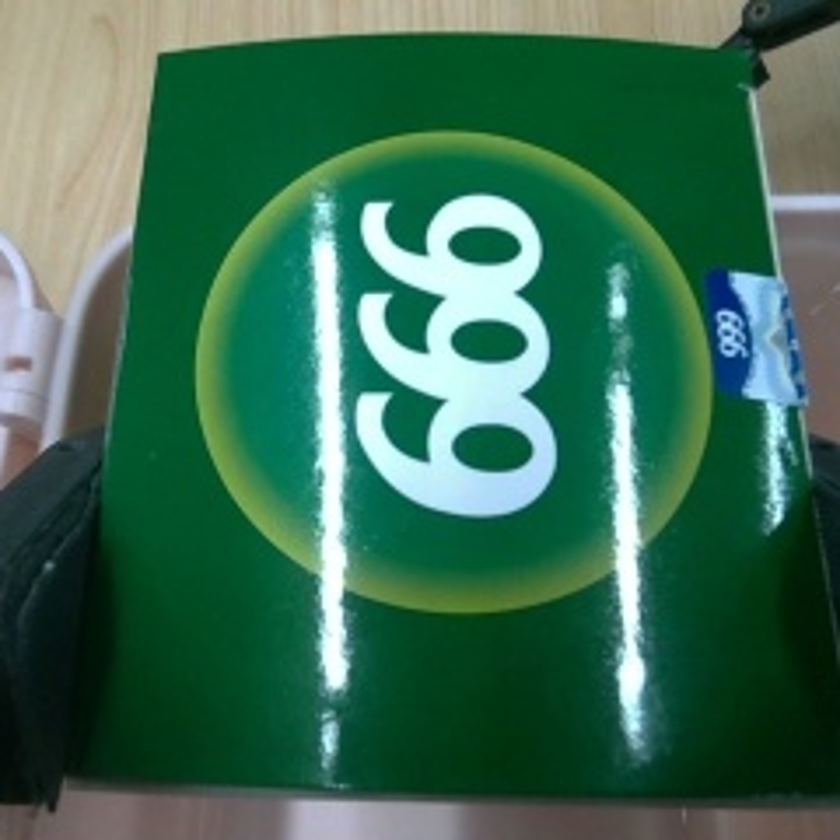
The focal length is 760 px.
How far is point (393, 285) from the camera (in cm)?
7.5
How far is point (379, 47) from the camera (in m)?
0.084
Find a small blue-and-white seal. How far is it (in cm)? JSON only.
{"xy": [754, 341], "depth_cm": 7.3}
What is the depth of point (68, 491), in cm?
7.0
